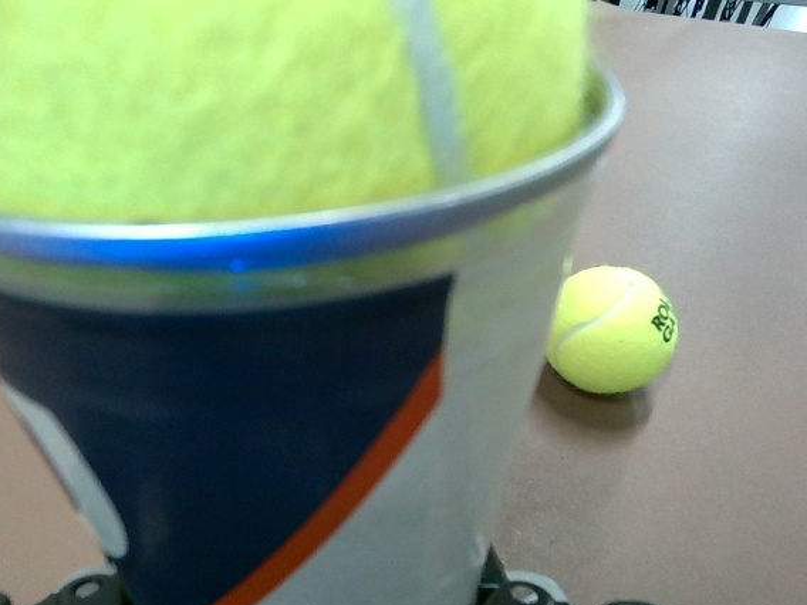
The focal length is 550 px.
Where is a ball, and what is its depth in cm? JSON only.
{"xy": [613, 340], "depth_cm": 27.5}
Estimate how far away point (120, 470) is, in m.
0.073
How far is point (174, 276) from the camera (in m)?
0.061
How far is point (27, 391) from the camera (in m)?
0.071
